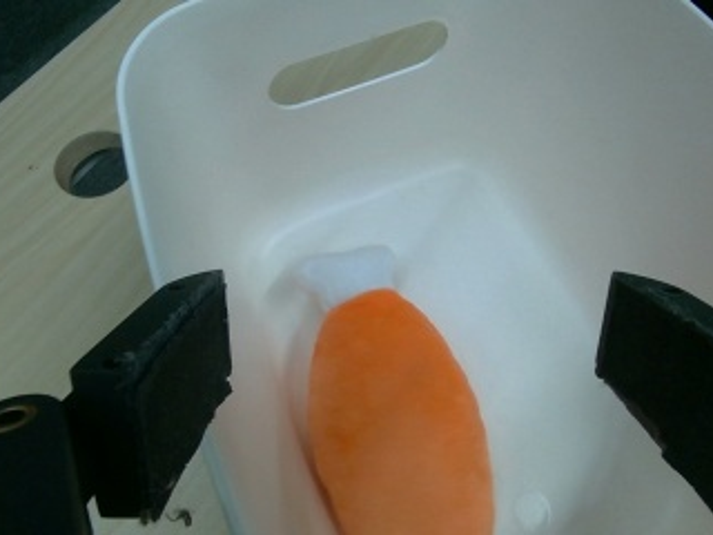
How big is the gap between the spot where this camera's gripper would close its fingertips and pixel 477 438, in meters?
0.110

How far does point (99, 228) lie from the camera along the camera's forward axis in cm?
28.5

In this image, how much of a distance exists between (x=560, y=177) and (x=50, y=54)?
1.305 m

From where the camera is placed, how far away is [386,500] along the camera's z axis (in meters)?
0.191

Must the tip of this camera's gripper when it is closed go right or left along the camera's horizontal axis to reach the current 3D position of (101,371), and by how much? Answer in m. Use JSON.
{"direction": "left", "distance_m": 0.046}

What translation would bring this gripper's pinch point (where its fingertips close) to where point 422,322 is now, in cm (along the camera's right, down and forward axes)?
(1.6, 1.7, 10.3)

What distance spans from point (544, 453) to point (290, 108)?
0.677 ft

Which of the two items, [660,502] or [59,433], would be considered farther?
[660,502]

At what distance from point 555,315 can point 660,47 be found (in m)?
0.143

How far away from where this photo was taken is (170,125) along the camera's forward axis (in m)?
0.168

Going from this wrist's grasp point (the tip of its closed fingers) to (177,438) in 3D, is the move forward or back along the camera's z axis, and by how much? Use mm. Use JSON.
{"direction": "back", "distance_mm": 38}

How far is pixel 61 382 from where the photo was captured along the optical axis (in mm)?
253

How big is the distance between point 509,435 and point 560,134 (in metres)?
0.155

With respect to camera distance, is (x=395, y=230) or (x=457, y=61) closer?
(x=457, y=61)

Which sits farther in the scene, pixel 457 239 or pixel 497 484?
pixel 457 239

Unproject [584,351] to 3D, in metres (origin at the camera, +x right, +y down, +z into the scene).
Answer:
(0.124, 0.045, 0.258)

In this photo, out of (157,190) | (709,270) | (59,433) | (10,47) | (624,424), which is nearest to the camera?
(59,433)

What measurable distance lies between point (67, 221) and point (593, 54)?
0.950 ft

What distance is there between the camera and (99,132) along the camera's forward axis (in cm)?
31.1

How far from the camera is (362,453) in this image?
0.198m

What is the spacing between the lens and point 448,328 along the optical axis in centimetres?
26.2

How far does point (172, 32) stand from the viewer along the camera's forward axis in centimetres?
15.3

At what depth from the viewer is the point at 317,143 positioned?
0.790 ft

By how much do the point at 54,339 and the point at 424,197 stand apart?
219 millimetres

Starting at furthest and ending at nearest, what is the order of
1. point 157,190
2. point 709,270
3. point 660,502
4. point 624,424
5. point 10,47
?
point 10,47
point 624,424
point 660,502
point 709,270
point 157,190

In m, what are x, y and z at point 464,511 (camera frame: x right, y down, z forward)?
(0.042, 0.095, 0.186)

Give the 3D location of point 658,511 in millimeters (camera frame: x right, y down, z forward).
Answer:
(142, 115, 221)
